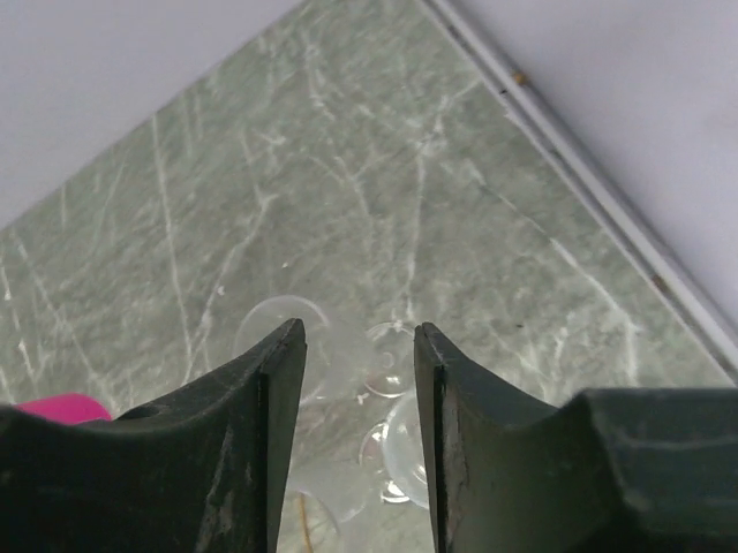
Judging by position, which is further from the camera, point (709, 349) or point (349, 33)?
point (349, 33)

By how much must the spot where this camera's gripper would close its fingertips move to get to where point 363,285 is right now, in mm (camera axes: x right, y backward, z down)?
(-10, -285, -5)

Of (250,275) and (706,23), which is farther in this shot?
(250,275)

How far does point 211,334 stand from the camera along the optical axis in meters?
0.469

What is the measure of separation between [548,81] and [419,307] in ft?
0.804

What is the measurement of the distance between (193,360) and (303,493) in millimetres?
177

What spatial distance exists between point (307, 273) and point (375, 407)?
0.477 ft

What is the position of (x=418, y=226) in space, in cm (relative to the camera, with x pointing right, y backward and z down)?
(3.8, -43.2, -4.5)

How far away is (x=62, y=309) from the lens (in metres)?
0.530

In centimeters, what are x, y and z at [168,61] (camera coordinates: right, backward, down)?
(-23.7, -51.1, -24.1)

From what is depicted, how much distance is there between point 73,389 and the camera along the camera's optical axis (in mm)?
502

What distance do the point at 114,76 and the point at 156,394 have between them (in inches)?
13.75

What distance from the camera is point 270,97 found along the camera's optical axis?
20.10 inches

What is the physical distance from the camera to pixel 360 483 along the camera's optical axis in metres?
0.397

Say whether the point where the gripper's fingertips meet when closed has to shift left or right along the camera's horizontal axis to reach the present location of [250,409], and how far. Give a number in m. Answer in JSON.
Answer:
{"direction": "left", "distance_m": 0.022}

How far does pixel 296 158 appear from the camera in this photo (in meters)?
0.484

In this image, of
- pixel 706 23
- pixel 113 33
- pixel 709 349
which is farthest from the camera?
pixel 113 33

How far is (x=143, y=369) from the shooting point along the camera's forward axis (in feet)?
1.584

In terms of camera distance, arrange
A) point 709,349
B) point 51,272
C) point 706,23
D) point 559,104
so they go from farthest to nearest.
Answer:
point 51,272 → point 559,104 → point 709,349 → point 706,23

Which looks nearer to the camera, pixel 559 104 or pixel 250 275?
pixel 559 104

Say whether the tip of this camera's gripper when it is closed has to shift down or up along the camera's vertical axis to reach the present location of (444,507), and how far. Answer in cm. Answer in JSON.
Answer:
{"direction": "down", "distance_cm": 3.8}

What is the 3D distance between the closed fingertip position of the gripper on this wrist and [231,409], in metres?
0.075

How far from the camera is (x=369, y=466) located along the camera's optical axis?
398mm

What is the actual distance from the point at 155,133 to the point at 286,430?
1.750 feet

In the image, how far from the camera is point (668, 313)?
36.0cm

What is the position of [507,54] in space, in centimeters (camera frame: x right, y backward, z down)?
(13.0, -44.9, -21.8)
